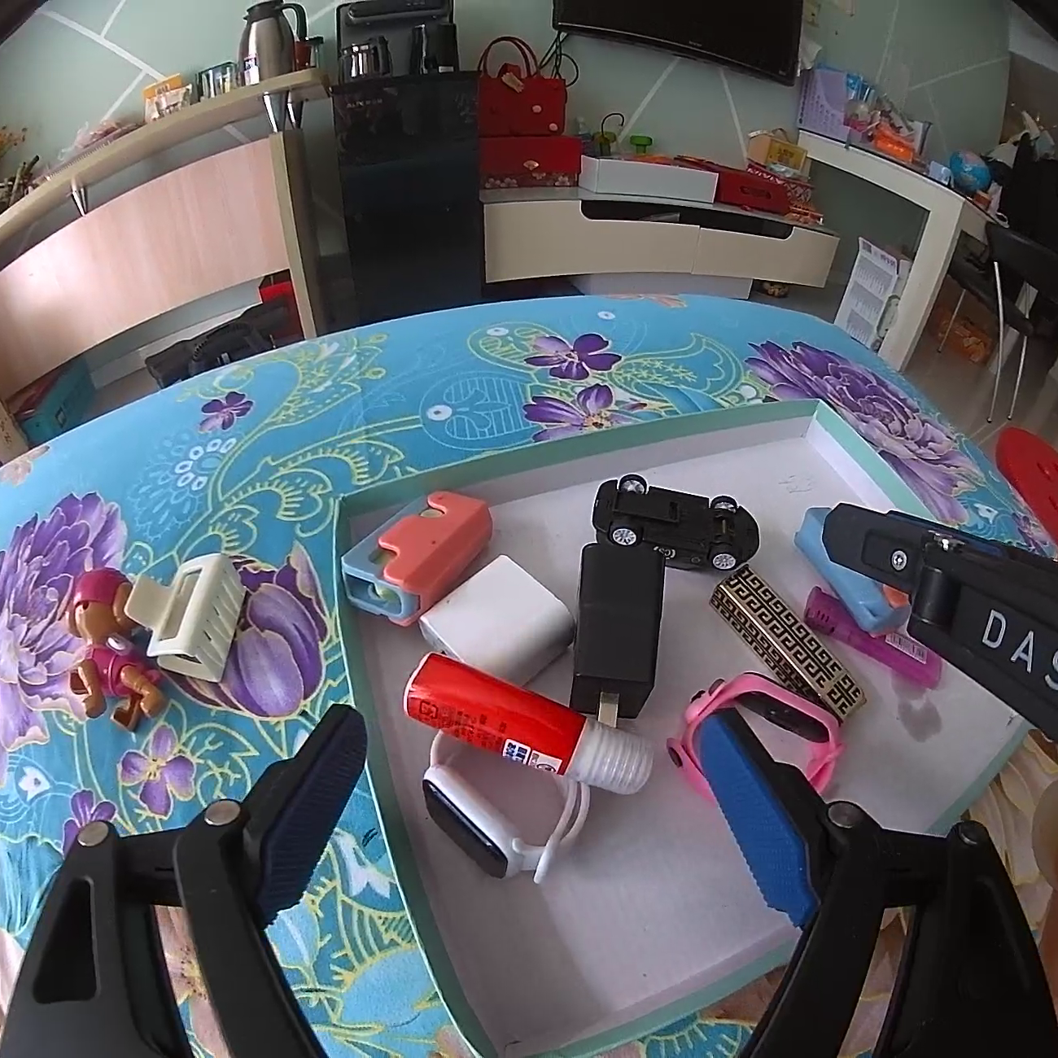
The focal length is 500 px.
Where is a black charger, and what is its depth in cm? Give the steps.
Location: (622, 582)
Edge pixels: (576, 631), (658, 638)
Size in pixels = √((658 - 576)² + (638 - 631)²) = 82 px
Actual size ≈ 2.7 cm
Distance = focal length × actual size / size in pixels = 500 × 2.7 / 82 = 16.5 cm
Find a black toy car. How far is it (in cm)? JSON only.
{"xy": [693, 531], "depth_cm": 20.6}
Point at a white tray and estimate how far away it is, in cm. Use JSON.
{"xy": [649, 920], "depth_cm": 13.6}
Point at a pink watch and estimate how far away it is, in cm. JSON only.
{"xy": [753, 692], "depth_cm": 16.7}
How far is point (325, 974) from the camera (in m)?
0.12
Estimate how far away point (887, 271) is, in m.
1.10
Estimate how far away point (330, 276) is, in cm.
116.0
